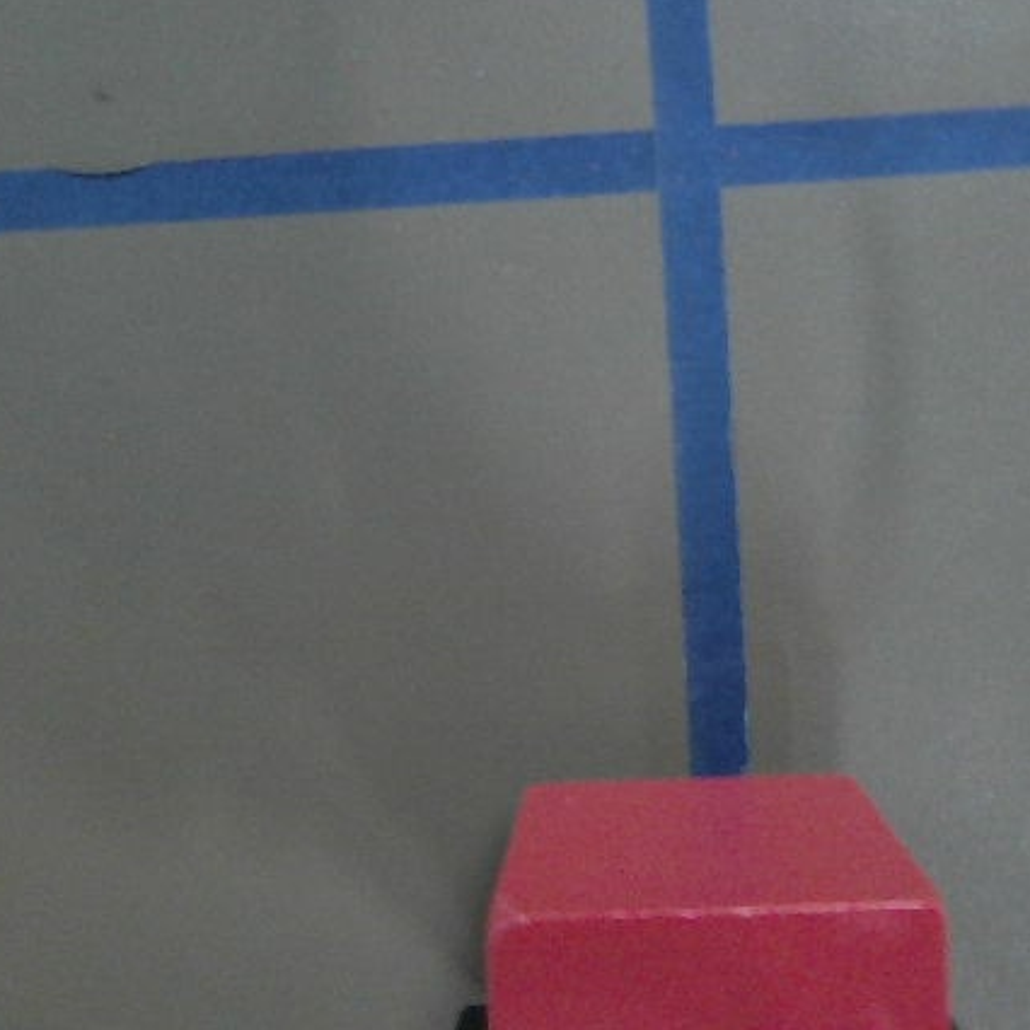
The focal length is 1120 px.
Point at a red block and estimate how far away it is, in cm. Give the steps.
Pixel: (738, 903)
Endpoints: (494, 903), (941, 903)
Size in pixels = 941 − 494 = 447 px
Physical size ≈ 5.0 cm
Distance from the camera = focal length × physical size / size in pixels = 1120 × 5.0 / 447 = 12.5 cm
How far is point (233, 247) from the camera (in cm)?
18.7
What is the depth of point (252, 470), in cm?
18.7
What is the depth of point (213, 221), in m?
0.186
